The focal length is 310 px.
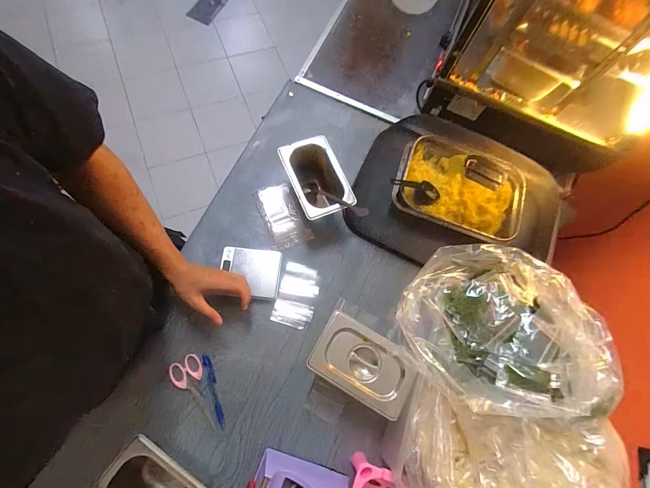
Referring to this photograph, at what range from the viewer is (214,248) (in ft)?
2.327

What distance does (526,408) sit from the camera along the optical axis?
42.6 cm

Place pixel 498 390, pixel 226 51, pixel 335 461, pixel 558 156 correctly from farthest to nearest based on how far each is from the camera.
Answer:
pixel 226 51
pixel 558 156
pixel 335 461
pixel 498 390

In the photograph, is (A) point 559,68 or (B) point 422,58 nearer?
(A) point 559,68

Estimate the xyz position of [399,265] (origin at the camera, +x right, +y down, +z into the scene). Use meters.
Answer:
(0.168, 0.049, 0.693)

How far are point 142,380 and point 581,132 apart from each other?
1.066 meters

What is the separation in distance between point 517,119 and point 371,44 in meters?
0.506

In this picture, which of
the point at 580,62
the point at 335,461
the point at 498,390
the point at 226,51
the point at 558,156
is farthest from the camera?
the point at 226,51

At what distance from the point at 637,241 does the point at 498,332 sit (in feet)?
1.976

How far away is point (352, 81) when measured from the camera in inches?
38.94

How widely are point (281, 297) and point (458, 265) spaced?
1.200 ft

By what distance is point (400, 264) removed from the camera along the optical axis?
27.33 inches

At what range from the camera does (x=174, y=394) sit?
22.94 inches

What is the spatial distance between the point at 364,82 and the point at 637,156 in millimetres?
738

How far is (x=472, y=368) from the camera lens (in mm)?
522

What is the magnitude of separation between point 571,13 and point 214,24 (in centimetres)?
231.6

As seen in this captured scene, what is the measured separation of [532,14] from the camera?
23.90 inches

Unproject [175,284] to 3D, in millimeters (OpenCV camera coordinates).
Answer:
(-257, 70, 529)

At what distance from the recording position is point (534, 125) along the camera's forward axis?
72.9cm

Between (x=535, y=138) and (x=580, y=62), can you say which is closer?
(x=580, y=62)

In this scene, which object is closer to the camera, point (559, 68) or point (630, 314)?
point (559, 68)

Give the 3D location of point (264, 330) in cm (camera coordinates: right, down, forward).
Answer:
(-12.6, 18.0, 63.7)

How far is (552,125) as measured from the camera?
707 mm
